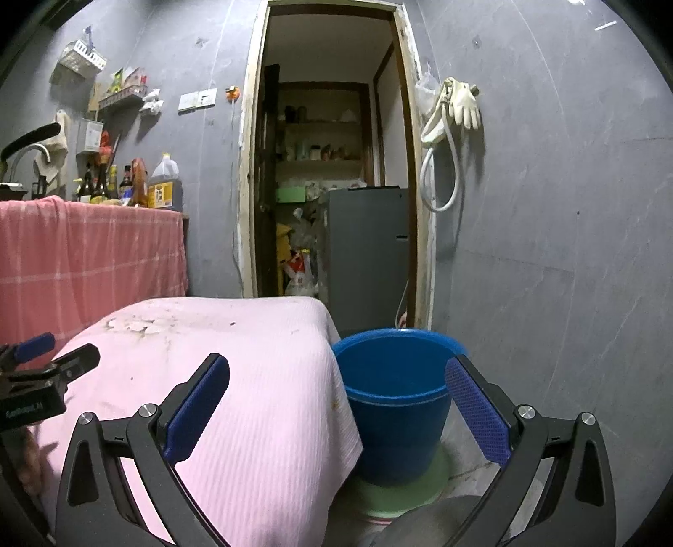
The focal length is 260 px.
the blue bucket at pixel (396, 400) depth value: 324mm
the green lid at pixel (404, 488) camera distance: 399mm
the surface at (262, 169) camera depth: 1624mm
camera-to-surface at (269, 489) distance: 140mm
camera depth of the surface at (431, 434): 370mm
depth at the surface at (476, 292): 843mm
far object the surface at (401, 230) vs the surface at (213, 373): The surface at (401, 230)
